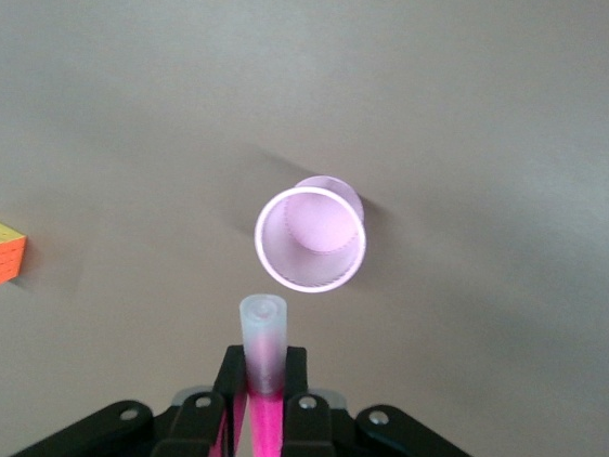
Q: Who's farther from the camera here, point (290, 161) or point (40, 246)?
A: Point (40, 246).
Q: Between point (184, 286) and point (268, 326), which is nearer the lens?
A: Point (268, 326).
Q: Based on this photo, what's the distance between point (268, 326) and point (184, 286) in centimetres?
A: 36.8 cm.
Q: Camera-to-point (385, 288) range in centimetres?
A: 44.3 cm.
Q: What distance is point (314, 224) from the camera at in centimetres?
A: 43.2 cm.
Q: Say how far point (290, 161) is from point (385, 288). Give it in centimetres.
A: 16.4 cm.
Q: Estimate the real-world distance between point (40, 246) and point (125, 138). Give it in centimetres.
A: 18.4 cm.
